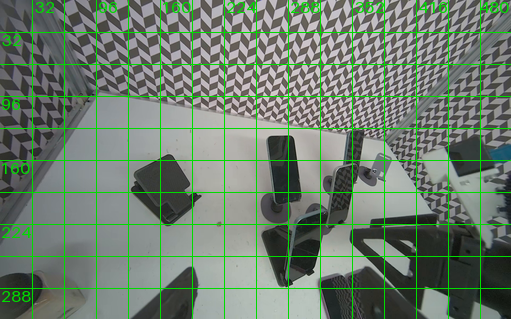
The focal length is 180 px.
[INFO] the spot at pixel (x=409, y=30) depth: 55.0 cm
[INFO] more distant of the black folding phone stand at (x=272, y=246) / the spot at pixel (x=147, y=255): the black folding phone stand at (x=272, y=246)
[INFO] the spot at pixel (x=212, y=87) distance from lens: 58.0 cm
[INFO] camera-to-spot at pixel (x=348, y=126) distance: 82.4 cm
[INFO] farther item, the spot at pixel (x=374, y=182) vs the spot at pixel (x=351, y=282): the spot at pixel (x=374, y=182)
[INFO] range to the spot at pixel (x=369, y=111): 77.8 cm
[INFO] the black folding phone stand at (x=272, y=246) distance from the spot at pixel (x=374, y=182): 46.9 cm
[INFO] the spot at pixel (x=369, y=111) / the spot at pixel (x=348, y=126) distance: 10.2 cm
